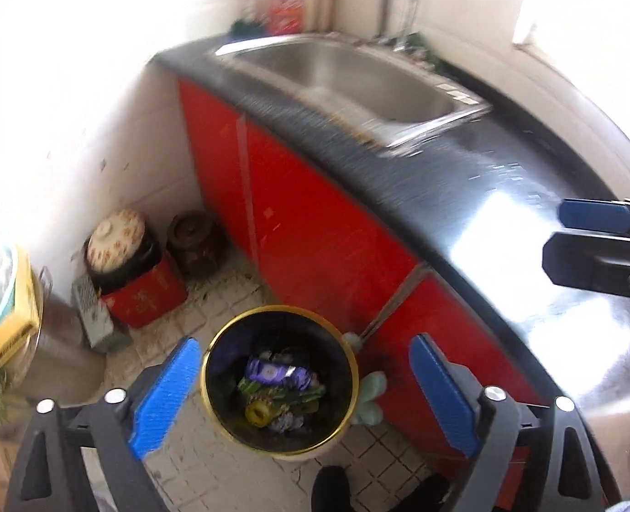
**Question:** Which sits closer to the camera, the spot at (383, 250) or the spot at (272, 182), in this frame?
**Answer:** The spot at (383, 250) is nearer the lens.

**Question:** Which sits closer to the camera, the spot at (337, 412) or the spot at (381, 366), in this frame?
**Answer:** The spot at (337, 412) is nearer the lens.

**Question:** Which sits closer to the camera, the spot at (119, 339) or the spot at (208, 58), in this frame?
**Answer:** The spot at (208, 58) is nearer the lens.

**Question:** Please tell me the depth of the spot at (106, 79) as seen from the camera. Measure in inches.
**Answer:** That's 18.4 inches.

**Question:** I'm wondering how far the spot at (272, 182) is from the spot at (383, 250). Measure in inches.
**Answer:** It's about 10.1 inches.

